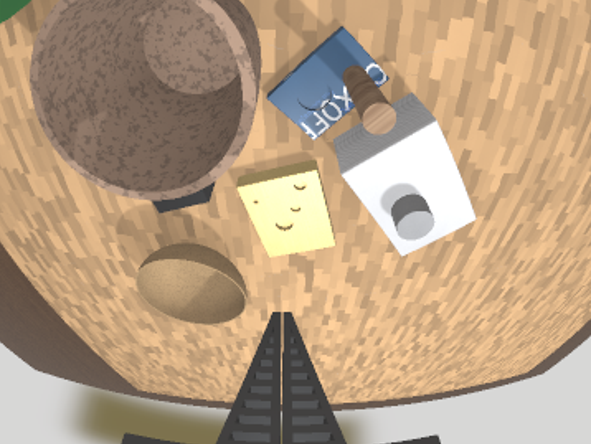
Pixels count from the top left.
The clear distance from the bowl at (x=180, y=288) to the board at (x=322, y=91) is 0.12 m.
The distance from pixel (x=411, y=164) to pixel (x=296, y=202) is 0.09 m.
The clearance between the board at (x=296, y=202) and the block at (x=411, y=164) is 0.02 m.
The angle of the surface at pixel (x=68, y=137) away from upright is 1 deg.
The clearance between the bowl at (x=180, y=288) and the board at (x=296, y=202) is 0.03 m.
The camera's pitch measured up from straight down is 43 deg.
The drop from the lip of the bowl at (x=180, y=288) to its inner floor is 0.04 m.
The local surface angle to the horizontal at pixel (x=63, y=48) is 88 deg.
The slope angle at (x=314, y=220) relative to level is 0 deg.
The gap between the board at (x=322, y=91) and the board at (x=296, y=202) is 0.02 m.
